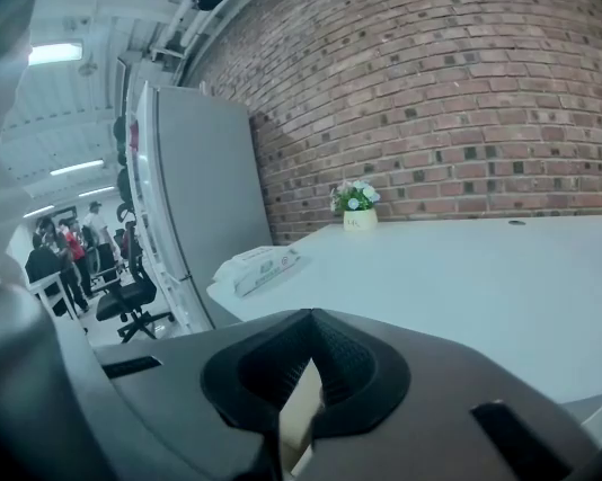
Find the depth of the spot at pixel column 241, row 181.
about 81.7 cm
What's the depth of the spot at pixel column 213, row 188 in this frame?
about 70.8 cm
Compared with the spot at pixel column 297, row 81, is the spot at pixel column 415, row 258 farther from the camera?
no
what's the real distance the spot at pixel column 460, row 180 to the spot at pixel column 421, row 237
about 27.4 cm
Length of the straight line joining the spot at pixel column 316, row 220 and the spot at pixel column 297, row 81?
about 70.1 cm
